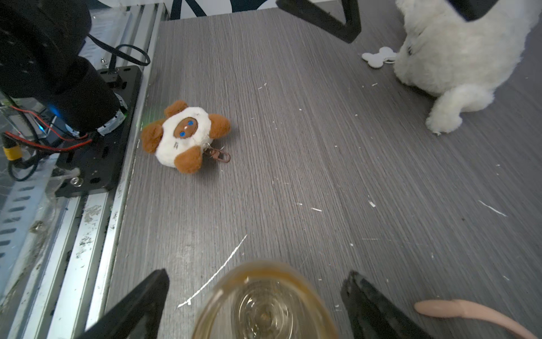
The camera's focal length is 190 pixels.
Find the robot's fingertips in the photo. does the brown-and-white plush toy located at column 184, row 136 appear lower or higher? Higher
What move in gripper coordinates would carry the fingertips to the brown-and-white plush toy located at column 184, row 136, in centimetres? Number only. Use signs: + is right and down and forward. -8.0, -3.0, 12.6
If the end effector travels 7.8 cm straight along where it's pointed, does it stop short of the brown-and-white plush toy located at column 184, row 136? Yes
